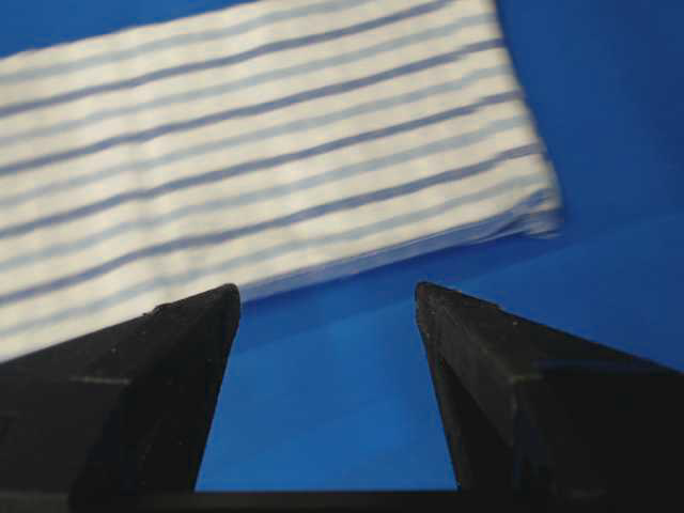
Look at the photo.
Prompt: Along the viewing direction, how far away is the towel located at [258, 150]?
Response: It's 11.7 inches away.

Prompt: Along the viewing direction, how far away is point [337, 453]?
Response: It's 10.2 inches away.

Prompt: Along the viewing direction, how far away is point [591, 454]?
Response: It's 2.9 inches away.

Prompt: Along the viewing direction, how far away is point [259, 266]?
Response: It's 11.1 inches away.

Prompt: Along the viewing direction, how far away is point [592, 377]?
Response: It's 3.5 inches away.

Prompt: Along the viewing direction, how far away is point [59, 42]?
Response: It's 12.6 inches away.

